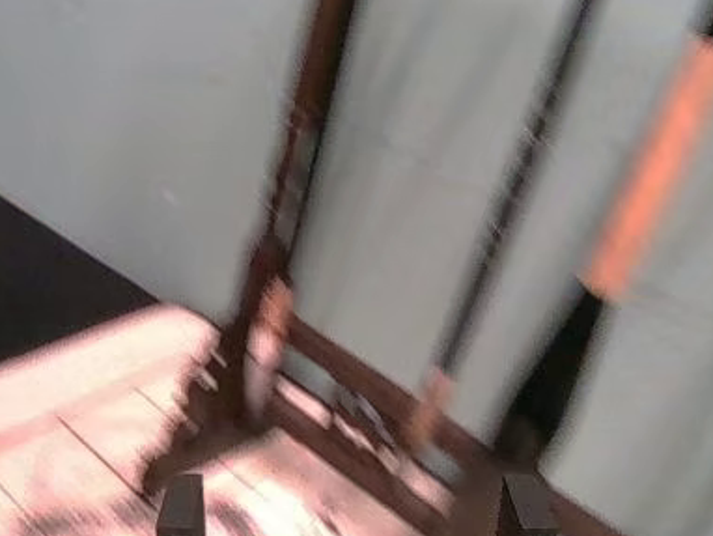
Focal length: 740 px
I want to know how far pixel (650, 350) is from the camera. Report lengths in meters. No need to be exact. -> It's 0.38 m away.
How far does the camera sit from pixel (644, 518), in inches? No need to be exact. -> It's roughly 16 in from the lens.
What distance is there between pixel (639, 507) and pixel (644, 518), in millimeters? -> roughly 8 mm
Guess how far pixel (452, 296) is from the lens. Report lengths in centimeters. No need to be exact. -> Maybe 47 cm.
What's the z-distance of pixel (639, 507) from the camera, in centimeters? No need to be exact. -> Close to 41 cm.
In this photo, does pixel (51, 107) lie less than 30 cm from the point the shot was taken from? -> No
